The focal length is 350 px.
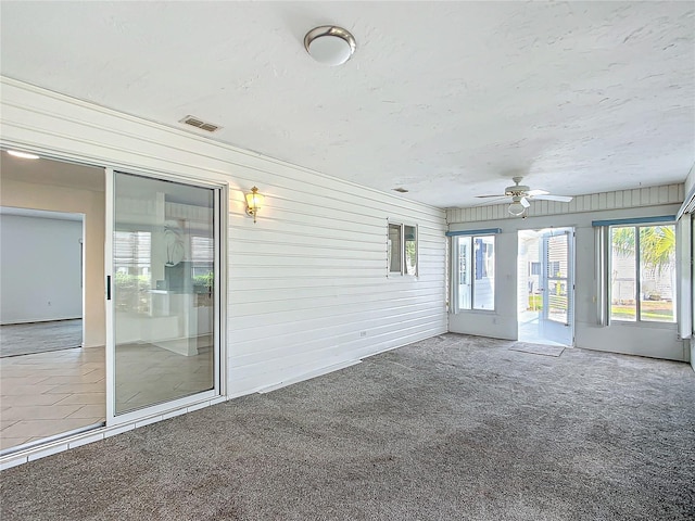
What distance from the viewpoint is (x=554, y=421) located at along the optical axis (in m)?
3.29

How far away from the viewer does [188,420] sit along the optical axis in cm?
327

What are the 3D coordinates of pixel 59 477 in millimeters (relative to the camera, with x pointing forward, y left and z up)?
(2387, 1964, -1476)

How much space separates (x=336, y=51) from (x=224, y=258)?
2.45m

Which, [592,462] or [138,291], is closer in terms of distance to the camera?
[592,462]

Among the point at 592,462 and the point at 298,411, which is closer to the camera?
the point at 592,462

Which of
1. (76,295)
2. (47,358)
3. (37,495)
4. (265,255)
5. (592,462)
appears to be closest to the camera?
(37,495)

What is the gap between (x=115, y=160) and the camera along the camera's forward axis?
303 cm

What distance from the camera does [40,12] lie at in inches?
73.0

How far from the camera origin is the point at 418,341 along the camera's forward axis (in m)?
6.88

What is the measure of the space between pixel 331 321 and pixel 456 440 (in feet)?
8.29

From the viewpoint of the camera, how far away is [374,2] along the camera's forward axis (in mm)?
1771

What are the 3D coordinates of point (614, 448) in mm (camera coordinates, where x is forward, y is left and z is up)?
(2801, -2131, -1506)

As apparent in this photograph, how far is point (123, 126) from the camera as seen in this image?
10.1 feet

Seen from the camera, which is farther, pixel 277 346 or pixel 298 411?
pixel 277 346

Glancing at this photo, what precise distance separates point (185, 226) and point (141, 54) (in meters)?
1.73

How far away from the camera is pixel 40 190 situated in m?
5.73

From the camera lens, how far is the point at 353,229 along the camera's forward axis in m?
5.50

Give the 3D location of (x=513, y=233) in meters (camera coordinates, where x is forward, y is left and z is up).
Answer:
(7.14, -3.38, 0.54)

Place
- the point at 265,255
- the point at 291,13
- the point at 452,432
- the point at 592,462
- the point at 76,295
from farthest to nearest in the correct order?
the point at 76,295
the point at 265,255
the point at 452,432
the point at 592,462
the point at 291,13

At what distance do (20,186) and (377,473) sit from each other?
22.3 feet

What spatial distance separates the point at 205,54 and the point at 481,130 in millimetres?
2511

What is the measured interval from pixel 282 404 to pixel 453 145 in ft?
10.9
